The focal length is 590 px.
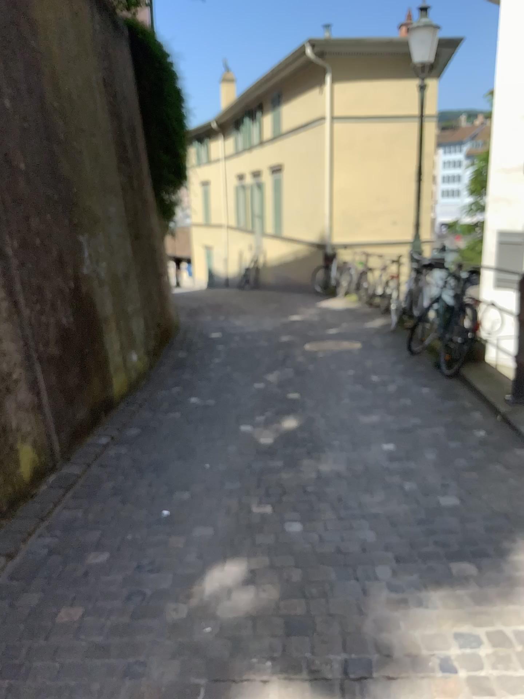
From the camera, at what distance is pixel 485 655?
6.16 ft

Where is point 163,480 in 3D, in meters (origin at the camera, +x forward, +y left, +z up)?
(3.40, 0.57, -0.77)

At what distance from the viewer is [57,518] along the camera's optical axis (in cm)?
296

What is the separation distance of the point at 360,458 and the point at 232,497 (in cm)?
87

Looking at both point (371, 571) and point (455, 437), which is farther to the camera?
point (455, 437)

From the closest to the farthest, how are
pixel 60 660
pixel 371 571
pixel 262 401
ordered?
pixel 60 660 < pixel 371 571 < pixel 262 401

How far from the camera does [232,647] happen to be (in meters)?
1.98

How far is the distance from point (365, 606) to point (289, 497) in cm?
98

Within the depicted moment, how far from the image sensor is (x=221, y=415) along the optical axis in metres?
4.61

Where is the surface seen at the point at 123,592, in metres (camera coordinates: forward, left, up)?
(2.33, 0.55, -0.97)

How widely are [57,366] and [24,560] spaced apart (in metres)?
1.34

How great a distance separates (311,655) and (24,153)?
10.1 ft

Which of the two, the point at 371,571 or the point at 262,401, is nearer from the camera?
the point at 371,571

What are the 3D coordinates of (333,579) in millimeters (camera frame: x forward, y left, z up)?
(2338, -277, -917)

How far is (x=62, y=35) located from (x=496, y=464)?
4.52m

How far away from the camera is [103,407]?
4598 mm

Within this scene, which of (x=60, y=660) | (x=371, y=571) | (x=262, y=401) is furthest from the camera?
(x=262, y=401)

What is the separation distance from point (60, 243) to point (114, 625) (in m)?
2.62

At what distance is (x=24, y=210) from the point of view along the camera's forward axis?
135 inches

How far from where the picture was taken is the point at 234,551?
8.47ft

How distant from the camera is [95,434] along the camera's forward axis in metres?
4.19

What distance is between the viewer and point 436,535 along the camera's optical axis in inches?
103
